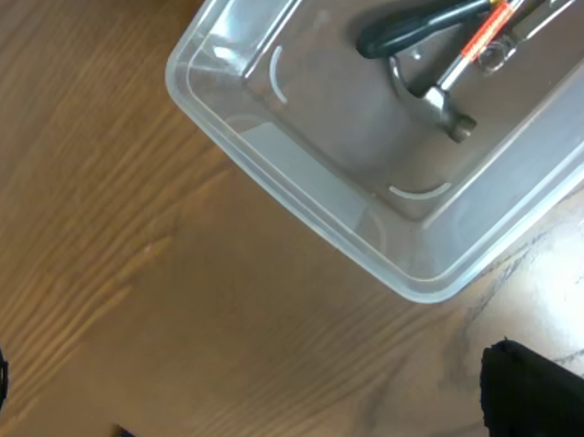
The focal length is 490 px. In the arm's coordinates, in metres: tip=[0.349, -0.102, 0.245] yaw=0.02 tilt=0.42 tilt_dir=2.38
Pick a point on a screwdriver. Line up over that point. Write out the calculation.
Screwdriver: at (407, 27)
Where the gripper would land: (355, 183)
Gap right in the image ≈ 0.028 m
Gap up in the image ≈ 0.097 m
Image right, in the arm's axes = (cos(yaw), sin(yaw)) = (cos(0.02), sin(0.02)) = (1.000, 0.020)
Image up, in the arm's axes = (-sin(yaw), cos(yaw)) = (-0.020, 1.000)
Move = gap right · image right + gap up · image up = 0.028 · (1.000, 0.020) + 0.097 · (-0.020, 1.000) = (0.026, 0.098) m
Target = tip + move = (0.349, -0.102) + (0.026, 0.098) = (0.375, -0.004) m
Length of the move = √(0.026² + 0.098²) = 0.101 m
Lined up before the move (within 0.02 m)? 0.101 ≥ 0.02, so no
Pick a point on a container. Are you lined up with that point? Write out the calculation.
Container: at (419, 201)
Where the gripper would land: (355, 183)
Gap right in the image ≈ 0.042 m
Gap up in the image ≈ -0.011 m
Image right, in the arm's axes = (cos(yaw), sin(yaw)) = (cos(0.02), sin(0.02)) = (1.000, 0.020)
Image up, in the arm's axes = (-sin(yaw), cos(yaw)) = (-0.020, 1.000)
Move = gap right · image right + gap up · image up = 0.042 · (1.000, 0.020) + (-0.011) · (-0.020, 1.000) = (0.042, -0.010) m
Target = tip + move = (0.349, -0.102) + (0.042, -0.010) = (0.391, -0.112) m
Length of the move = √(0.042² + (-0.010)²) = 0.043 m
Lined up (within 0.02 m)? 0.043 ≥ 0.02, so no
